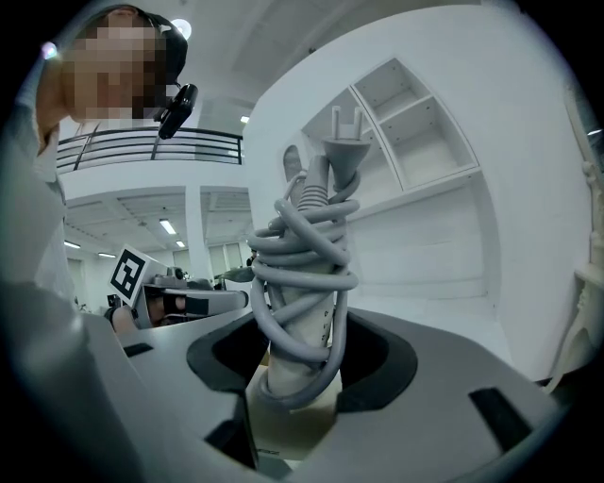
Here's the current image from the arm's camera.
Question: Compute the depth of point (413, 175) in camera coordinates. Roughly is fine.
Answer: 568mm

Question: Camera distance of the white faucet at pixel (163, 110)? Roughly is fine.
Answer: This photo doesn't show any white faucet.

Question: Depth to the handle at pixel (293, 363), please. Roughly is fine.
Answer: 77mm

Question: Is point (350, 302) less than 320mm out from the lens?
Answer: no

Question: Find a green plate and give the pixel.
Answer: I don't see the green plate anywhere in the frame.

